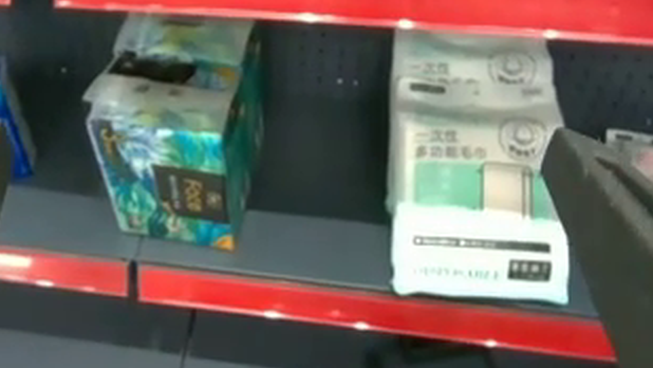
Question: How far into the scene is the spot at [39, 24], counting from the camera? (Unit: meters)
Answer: ~0.839 m.

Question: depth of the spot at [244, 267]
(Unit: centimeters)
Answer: ~73.0 cm.

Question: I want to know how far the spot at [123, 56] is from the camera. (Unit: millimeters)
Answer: ~646 mm.

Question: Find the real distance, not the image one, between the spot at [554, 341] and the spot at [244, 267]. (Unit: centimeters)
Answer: ~32.2 cm.

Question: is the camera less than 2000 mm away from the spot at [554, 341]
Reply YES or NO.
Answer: YES.

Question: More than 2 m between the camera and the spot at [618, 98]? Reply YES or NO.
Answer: NO.

